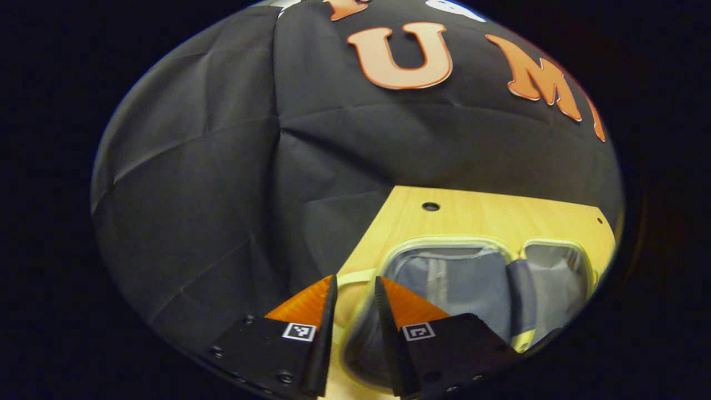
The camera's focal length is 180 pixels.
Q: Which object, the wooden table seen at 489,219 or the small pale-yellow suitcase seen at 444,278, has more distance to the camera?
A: The wooden table
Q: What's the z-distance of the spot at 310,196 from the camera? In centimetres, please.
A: 67.0 cm
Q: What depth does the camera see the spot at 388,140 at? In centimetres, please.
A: 53.8 cm
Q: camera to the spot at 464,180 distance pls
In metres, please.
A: 0.516 m
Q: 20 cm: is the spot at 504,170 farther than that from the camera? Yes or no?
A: Yes
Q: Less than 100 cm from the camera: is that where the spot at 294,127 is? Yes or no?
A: Yes
